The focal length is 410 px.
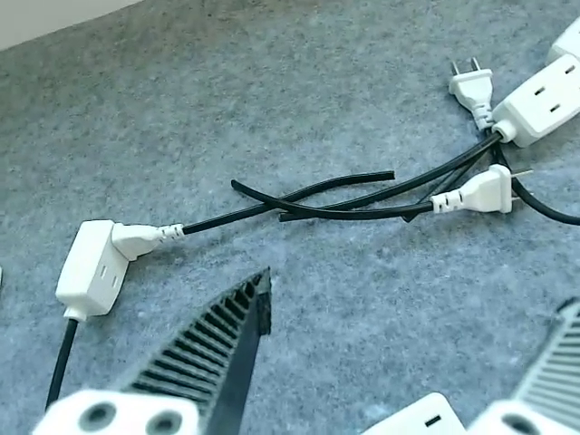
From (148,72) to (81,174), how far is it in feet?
0.28

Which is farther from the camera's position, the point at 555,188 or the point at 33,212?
the point at 33,212

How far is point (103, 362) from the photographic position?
0.21 metres

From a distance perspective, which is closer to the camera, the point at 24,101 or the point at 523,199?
the point at 523,199

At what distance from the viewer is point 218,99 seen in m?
0.27

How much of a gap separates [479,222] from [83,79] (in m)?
0.28

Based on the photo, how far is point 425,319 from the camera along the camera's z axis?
0.19m

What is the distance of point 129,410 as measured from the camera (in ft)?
0.24

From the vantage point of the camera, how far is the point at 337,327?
0.638 ft

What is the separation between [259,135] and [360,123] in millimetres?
60

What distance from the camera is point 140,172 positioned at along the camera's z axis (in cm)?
25.6

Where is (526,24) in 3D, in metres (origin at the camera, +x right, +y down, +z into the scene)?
(0.139, -0.115, 0.241)

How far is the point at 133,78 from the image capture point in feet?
0.95

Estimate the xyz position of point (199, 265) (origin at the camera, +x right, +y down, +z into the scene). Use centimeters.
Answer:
(-4.9, 2.5, 22.2)

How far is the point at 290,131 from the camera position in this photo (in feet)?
0.80

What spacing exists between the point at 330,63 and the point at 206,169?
0.337 ft

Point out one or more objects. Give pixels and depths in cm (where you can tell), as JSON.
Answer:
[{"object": "seated plug", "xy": [140, 239], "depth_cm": 22.5}, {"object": "tangled plug", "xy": [485, 192], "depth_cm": 19.8}, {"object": "white outlet socket", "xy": [544, 101]}, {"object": "outlet block", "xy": [91, 268], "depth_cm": 21.5}, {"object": "crossing cords", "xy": [317, 194]}]

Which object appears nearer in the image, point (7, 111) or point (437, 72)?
point (437, 72)
